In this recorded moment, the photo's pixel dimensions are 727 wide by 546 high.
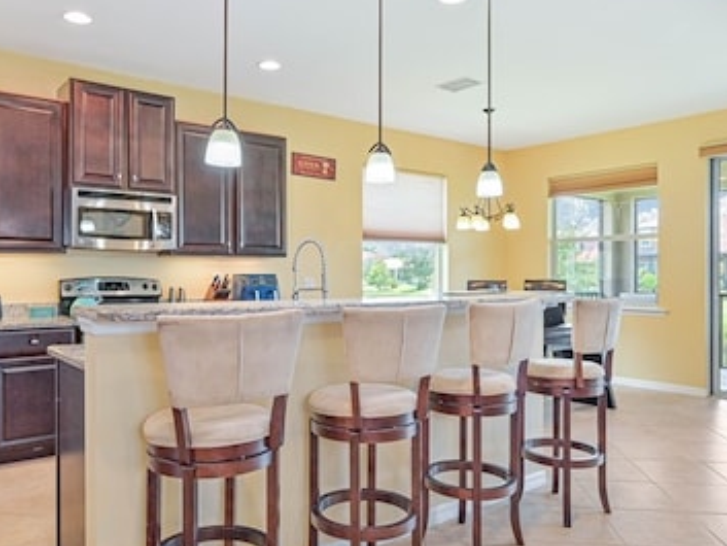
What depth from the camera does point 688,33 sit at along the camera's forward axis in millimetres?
3950

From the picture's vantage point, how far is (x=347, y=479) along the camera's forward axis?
263 centimetres

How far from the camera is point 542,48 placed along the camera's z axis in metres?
4.17

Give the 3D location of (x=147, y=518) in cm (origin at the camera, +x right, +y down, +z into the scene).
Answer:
(-72, 81, 198)

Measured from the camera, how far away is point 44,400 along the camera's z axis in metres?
3.81

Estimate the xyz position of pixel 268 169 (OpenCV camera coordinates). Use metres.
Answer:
(-0.81, -0.87, 5.17)

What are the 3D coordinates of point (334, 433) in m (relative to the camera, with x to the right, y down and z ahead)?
(-0.11, 0.59, 2.22)

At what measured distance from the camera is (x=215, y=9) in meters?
3.52

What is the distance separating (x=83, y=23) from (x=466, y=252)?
473 cm

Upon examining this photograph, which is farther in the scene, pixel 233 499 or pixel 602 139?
pixel 602 139

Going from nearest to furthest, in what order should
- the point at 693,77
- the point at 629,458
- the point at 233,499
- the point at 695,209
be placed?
the point at 233,499
the point at 629,458
the point at 693,77
the point at 695,209

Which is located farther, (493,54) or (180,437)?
(493,54)

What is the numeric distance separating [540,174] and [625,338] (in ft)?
6.84

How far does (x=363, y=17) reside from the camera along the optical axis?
363cm

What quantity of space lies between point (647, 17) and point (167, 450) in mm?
3567

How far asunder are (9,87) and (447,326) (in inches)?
135

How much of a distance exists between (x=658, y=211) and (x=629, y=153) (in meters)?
0.68

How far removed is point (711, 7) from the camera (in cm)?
354

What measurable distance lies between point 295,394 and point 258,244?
284 cm

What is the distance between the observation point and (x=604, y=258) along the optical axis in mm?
6743

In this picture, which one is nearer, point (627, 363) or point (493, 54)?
point (493, 54)

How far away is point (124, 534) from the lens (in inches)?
79.6

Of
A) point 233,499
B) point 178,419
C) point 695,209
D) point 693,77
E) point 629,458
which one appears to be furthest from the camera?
point 695,209
